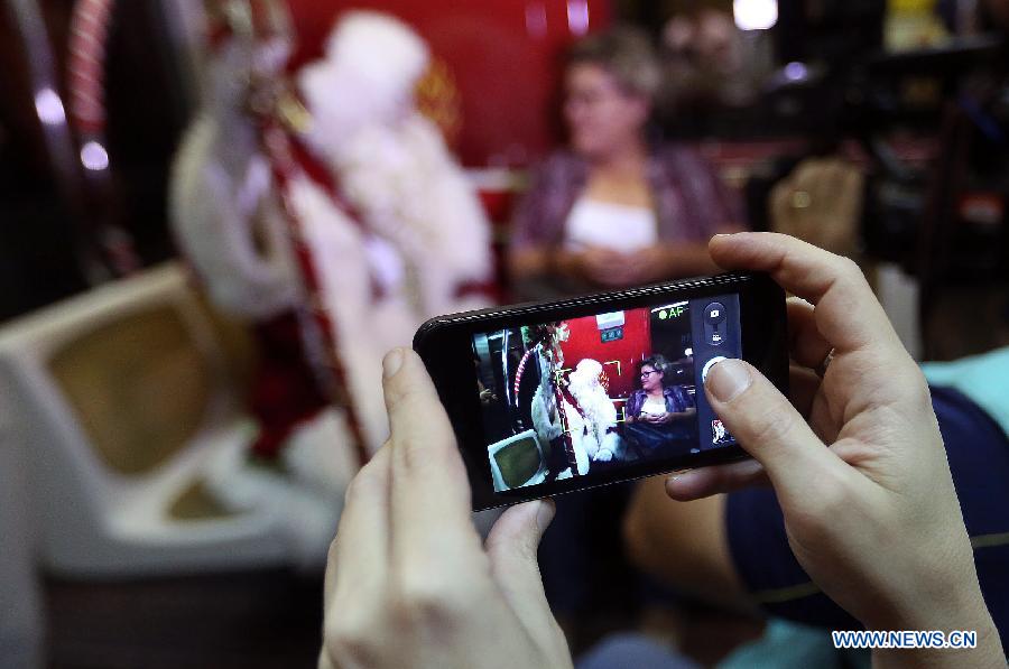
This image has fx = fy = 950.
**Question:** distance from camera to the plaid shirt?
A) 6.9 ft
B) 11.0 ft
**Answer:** A)

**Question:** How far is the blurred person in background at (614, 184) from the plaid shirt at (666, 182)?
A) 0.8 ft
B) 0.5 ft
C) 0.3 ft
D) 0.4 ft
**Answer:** D)

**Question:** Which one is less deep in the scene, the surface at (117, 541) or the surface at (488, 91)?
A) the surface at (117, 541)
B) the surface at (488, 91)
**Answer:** A)

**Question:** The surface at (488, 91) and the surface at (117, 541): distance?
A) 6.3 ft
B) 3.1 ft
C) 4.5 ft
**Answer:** C)

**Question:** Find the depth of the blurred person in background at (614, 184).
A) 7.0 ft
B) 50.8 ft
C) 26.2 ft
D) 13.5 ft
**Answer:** A)

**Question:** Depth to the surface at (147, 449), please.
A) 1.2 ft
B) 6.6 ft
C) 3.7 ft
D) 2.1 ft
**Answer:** B)

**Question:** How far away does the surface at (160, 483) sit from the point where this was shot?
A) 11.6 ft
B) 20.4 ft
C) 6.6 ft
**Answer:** C)

